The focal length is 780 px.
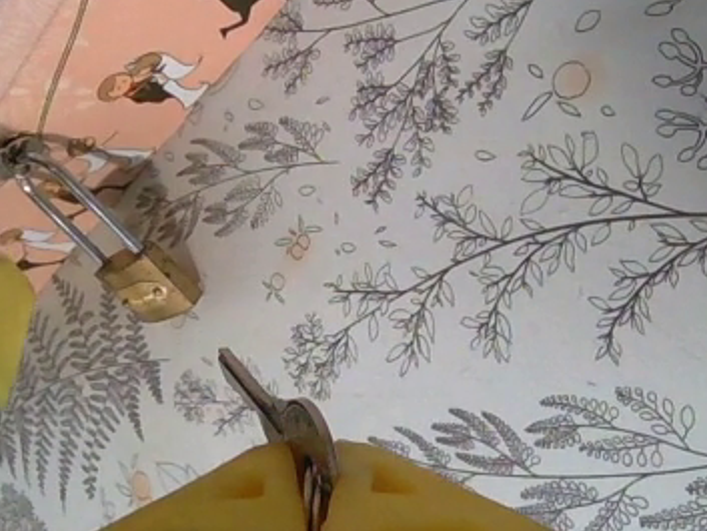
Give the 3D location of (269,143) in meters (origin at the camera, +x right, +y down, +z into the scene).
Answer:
(-0.027, -0.039, 0.246)

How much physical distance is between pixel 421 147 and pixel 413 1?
0.132 feet

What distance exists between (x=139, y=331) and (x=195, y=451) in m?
0.051

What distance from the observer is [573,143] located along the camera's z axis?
0.596 feet

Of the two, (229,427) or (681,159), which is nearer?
(681,159)

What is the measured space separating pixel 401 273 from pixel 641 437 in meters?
0.071

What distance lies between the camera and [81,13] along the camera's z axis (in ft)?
0.665

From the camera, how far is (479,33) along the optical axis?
0.645ft

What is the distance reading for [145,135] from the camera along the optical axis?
10.62 inches

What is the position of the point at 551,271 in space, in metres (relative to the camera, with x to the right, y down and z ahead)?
(0.046, 0.001, 0.187)

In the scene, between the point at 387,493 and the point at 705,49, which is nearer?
the point at 387,493

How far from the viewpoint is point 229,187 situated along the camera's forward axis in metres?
0.259

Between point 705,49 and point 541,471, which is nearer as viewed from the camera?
point 705,49

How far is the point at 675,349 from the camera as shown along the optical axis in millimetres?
169

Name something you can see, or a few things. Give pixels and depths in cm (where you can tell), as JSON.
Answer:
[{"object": "key", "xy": [277, 425]}, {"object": "padlock", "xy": [147, 279], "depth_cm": 25.8}]

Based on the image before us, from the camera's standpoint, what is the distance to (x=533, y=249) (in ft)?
0.620

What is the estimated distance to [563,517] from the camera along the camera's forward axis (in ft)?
0.612
